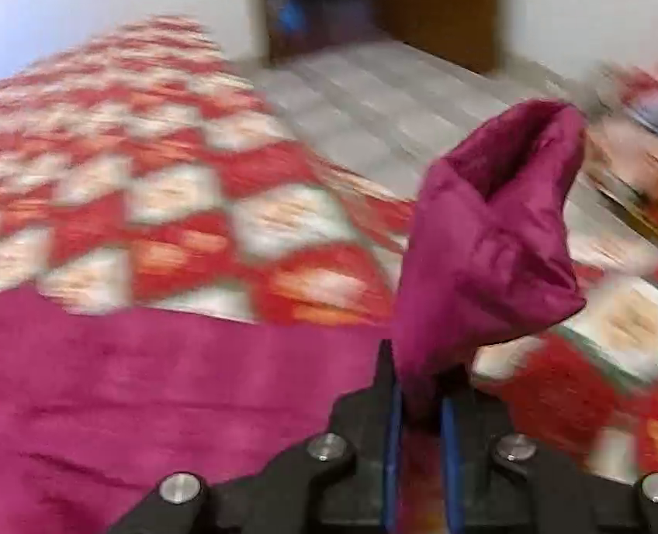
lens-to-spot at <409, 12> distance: 221 centimeters
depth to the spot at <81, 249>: 41 centimeters
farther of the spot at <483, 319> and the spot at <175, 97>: the spot at <175, 97>
